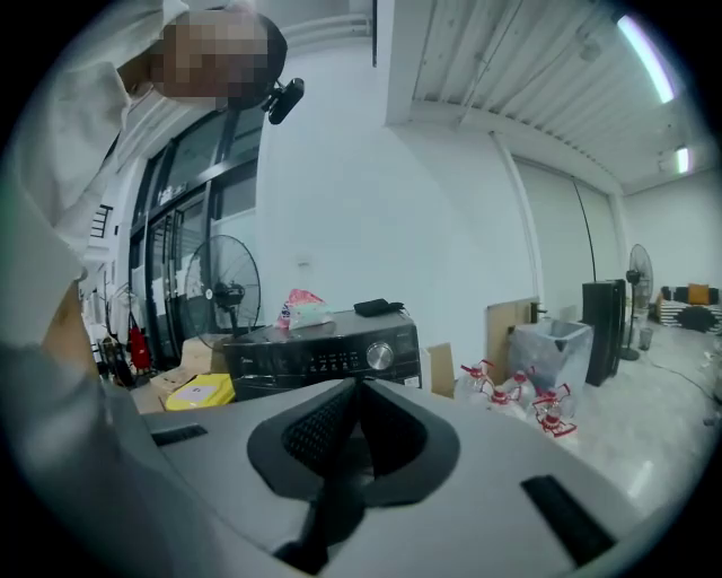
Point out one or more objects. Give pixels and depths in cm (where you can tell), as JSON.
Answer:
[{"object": "ceiling strip light", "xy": [639, 44]}, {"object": "standing fan", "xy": [225, 285], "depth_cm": 95.9}]

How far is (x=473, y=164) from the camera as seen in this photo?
1169 millimetres

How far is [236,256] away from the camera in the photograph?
1320 mm

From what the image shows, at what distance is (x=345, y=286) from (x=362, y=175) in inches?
34.72

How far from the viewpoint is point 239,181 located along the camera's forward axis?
1.641 m

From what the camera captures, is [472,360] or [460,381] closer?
[460,381]

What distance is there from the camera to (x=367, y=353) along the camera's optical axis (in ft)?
1.338

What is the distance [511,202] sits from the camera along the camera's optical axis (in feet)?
3.852

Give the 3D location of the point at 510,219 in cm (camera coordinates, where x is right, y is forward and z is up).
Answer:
(134.3, 117.9, 63.9)

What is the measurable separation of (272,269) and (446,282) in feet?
4.371

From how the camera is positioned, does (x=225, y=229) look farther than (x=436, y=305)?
Yes

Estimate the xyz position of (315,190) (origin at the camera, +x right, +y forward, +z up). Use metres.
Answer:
(-0.363, 1.201, 0.787)

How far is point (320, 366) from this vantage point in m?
0.411

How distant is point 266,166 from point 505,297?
7.780 ft

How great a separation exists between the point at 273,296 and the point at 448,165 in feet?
5.944

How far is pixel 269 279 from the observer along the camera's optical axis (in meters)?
1.222

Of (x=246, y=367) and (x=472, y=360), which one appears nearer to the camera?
(x=246, y=367)

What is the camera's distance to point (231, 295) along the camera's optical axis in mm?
991
